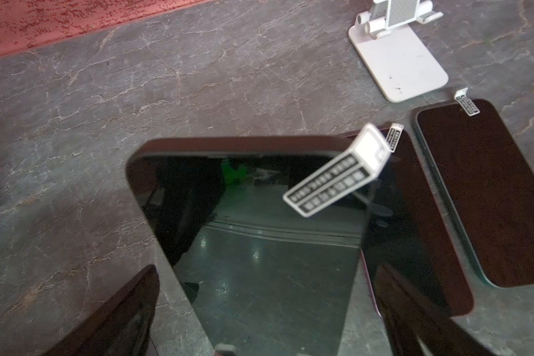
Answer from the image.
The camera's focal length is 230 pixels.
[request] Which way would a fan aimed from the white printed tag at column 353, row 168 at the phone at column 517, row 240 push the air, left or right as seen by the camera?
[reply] right
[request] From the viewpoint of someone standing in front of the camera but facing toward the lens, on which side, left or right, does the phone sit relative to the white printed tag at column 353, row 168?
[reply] left
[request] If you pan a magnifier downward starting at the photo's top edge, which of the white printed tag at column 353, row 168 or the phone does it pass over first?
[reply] the white printed tag
